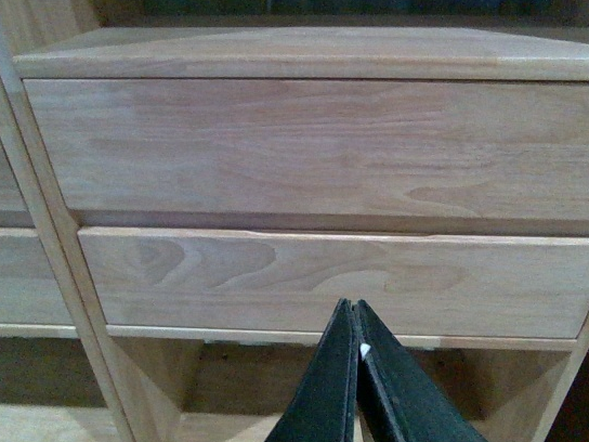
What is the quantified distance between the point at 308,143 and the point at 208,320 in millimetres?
253

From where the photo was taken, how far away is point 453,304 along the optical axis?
0.467 metres

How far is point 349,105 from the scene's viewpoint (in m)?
0.358

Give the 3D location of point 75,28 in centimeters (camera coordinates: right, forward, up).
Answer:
(-22.8, 45.4, 20.0)

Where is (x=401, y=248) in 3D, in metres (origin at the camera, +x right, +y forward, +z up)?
(0.108, 0.433, -0.028)

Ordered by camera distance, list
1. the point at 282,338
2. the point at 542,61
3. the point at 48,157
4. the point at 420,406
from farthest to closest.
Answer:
1. the point at 282,338
2. the point at 48,157
3. the point at 542,61
4. the point at 420,406

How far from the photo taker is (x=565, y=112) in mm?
345

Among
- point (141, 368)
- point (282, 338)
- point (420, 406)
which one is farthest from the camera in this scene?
point (141, 368)

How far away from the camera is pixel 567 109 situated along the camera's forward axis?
0.344 m

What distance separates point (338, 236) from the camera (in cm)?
43.6

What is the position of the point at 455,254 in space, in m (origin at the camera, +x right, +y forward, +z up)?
(0.163, 0.430, -0.034)

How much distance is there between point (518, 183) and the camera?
0.384m

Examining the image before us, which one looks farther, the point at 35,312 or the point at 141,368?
the point at 141,368

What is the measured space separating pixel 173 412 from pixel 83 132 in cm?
59.9

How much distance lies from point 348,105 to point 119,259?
295 millimetres

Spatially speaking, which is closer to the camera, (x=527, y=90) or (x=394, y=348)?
(x=394, y=348)

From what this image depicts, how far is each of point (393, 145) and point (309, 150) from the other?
0.244ft

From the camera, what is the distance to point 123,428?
0.633 metres

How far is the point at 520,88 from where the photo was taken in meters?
0.338

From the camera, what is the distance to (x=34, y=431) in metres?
0.845

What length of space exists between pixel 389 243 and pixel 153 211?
0.791 ft

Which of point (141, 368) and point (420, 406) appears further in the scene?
point (141, 368)
